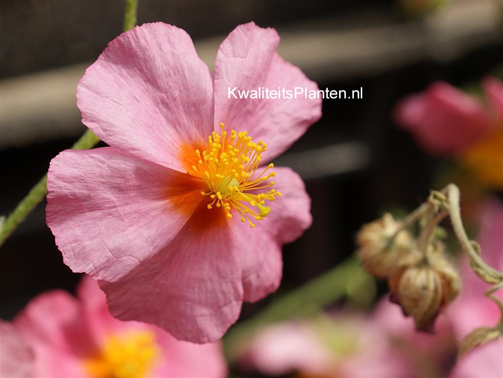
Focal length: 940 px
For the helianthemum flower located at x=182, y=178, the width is 2.7 centimetres.
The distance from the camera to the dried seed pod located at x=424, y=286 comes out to 9.4 centimetres.
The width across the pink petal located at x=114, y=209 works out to 1.3 centimetres.
